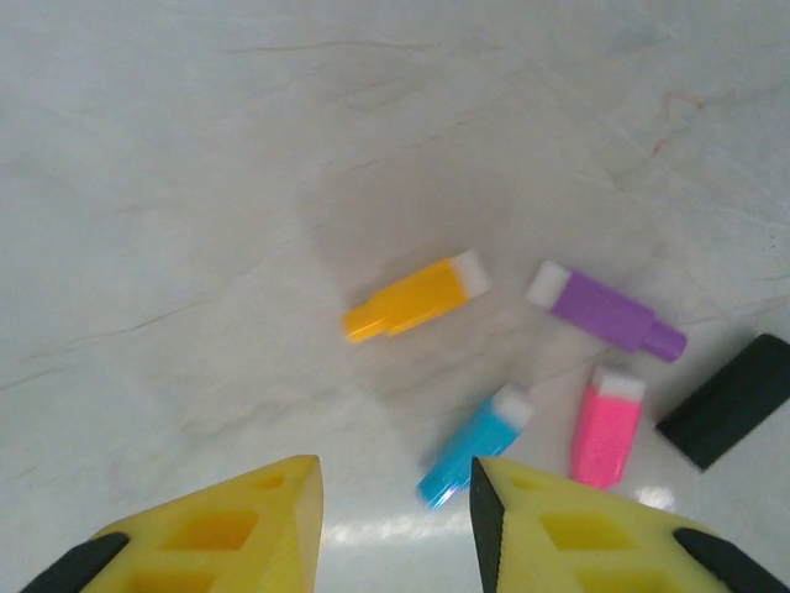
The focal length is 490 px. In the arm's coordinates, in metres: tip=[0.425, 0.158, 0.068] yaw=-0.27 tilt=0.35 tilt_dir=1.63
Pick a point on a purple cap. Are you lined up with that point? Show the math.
Purple cap: at (664, 342)
Going straight down, the gripper lands at: (417, 393)
Offset right in the image ≈ 0.065 m
Offset up in the image ≈ 0.018 m
Image right, in the arm's axes = (cos(yaw), sin(yaw)) = (cos(-0.27), sin(-0.27)) = (0.964, -0.267)
Image up, in the arm's axes = (-sin(yaw), cos(yaw)) = (0.267, 0.964)
Move = offset right * image right + offset up * image up = 0.065 * (0.964, -0.267) + 0.018 * (0.267, 0.964) = (0.067, 0.000) m
Goal = tip + move = (0.425, 0.158) + (0.067, 0.000) = (0.492, 0.158) m
Length of the move = sqrt(0.067^2 + 0.000^2) = 0.067 m
Lined up (within 0.02 m)? 0.067 >= 0.02, so no
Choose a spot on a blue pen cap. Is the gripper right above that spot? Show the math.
Blue pen cap: at (495, 425)
Going straight down, the gripper lands at: (417, 393)
Offset right in the image ≈ 0.022 m
Offset up in the image ≈ -0.005 m
Image right, in the arm's axes = (cos(yaw), sin(yaw)) = (cos(-0.27), sin(-0.27)) = (0.964, -0.267)
Image up, in the arm's axes = (-sin(yaw), cos(yaw)) = (0.267, 0.964)
Move = offset right * image right + offset up * image up = 0.022 * (0.964, -0.267) + (-0.005) * (0.267, 0.964) = (0.020, -0.011) m
Goal = tip + move = (0.425, 0.158) + (0.020, -0.011) = (0.445, 0.147) m
Length of the move = sqrt(0.020^2 + (-0.011)^2) = 0.023 m
Lined up (within 0.02 m)? 0.023 >= 0.02, so no
